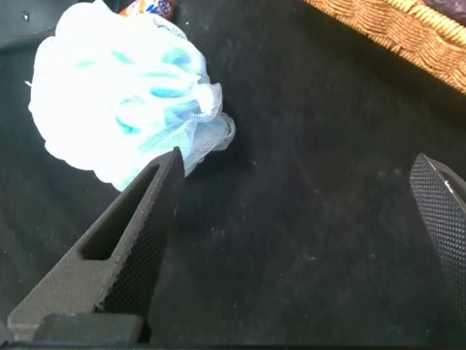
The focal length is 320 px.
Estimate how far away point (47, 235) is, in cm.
33.2
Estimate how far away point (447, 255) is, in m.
0.10
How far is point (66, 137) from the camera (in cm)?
21.1
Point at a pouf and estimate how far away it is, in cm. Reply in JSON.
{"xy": [111, 87], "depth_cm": 20.2}
